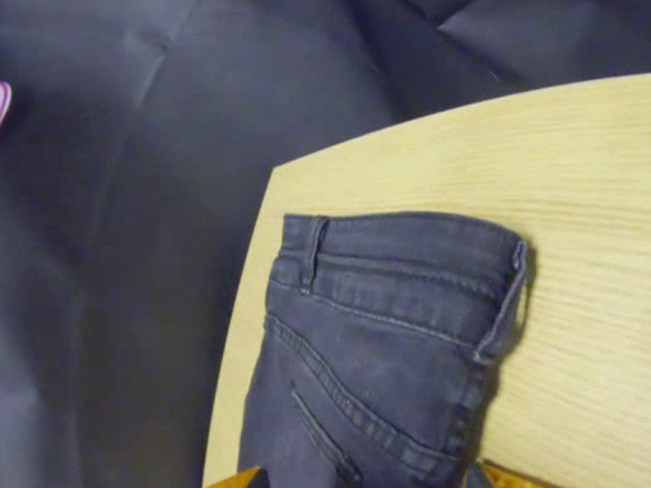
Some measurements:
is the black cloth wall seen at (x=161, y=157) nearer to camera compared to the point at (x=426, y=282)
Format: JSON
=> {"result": false}
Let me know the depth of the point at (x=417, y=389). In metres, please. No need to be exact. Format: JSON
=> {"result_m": 0.15}
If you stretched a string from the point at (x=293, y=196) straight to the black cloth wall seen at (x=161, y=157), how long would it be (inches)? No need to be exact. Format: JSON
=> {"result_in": 8}
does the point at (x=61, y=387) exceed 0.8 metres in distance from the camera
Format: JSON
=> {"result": false}
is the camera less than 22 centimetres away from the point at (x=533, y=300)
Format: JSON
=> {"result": true}
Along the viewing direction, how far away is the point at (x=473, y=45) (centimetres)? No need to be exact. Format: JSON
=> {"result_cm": 63}
